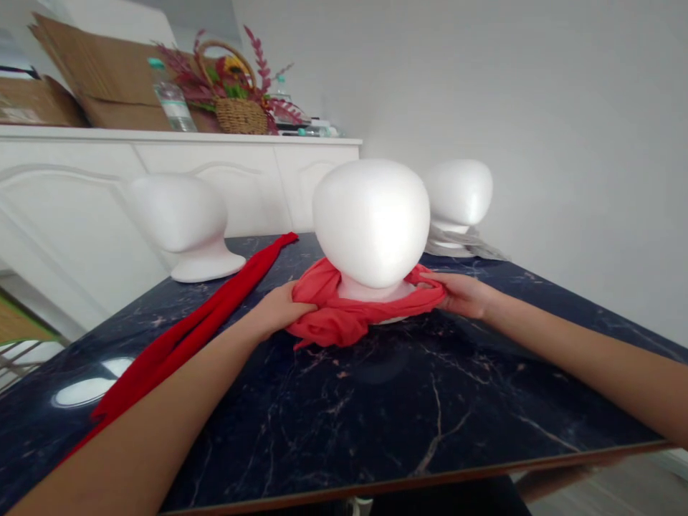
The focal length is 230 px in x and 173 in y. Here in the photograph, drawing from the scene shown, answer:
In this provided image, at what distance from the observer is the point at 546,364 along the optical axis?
0.808 ft

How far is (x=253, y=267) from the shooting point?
547 mm

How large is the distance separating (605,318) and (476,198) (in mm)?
360

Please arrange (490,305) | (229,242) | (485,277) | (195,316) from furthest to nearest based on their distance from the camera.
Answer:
(229,242), (485,277), (195,316), (490,305)

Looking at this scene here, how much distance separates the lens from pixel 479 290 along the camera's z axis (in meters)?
0.268

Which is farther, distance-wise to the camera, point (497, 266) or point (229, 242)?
point (229, 242)

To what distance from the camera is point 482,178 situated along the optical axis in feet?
1.630

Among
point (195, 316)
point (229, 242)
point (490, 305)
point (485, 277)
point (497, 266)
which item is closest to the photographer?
point (490, 305)

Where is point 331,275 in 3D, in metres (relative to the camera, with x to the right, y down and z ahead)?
(-0.020, 0.040, 0.366)

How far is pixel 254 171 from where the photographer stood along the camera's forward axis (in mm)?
828

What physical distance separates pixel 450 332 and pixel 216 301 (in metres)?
0.390

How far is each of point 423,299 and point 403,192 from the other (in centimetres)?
18.7

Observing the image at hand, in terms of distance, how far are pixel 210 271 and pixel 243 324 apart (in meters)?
0.326

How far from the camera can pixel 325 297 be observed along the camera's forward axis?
0.339 meters

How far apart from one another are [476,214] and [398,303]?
1.262ft

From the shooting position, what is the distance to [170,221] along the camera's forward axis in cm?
42.5

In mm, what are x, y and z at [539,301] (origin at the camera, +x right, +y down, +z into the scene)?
(325, 96, 362)

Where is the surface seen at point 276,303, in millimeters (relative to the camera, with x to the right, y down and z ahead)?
(-86, 78, 289)

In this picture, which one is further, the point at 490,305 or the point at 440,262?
the point at 440,262

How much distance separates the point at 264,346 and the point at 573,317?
449 mm

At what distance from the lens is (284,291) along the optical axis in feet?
1.041

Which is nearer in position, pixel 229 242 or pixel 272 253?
pixel 272 253

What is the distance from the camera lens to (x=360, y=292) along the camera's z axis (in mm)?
337
